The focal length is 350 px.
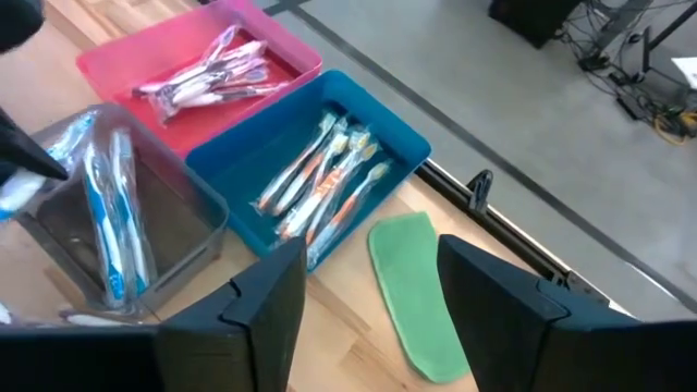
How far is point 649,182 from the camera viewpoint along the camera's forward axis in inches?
77.35

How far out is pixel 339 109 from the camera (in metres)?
0.528

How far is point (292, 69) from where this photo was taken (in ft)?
1.798

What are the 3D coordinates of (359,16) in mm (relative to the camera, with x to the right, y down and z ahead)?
(79, -1069, 2143)

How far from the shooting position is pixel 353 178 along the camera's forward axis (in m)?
0.481

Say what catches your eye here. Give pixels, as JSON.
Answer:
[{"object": "clear tray", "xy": [186, 218]}]

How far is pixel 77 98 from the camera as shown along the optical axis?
0.455 m

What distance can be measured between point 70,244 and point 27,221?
4.5 centimetres

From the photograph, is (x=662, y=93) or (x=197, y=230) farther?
(x=662, y=93)

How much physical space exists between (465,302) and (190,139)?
45.2 centimetres

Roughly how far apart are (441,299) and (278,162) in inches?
10.66

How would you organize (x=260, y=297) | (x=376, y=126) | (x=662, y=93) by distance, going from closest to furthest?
(x=260, y=297) → (x=376, y=126) → (x=662, y=93)

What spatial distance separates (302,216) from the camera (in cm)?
41.1

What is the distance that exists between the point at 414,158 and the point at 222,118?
27.1 cm

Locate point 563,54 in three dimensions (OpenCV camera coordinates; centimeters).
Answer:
(151.7, -96.6, 245.6)

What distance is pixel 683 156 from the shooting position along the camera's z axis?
2.153 meters

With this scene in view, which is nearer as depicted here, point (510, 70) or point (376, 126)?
point (376, 126)

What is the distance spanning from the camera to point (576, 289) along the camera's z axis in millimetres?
456
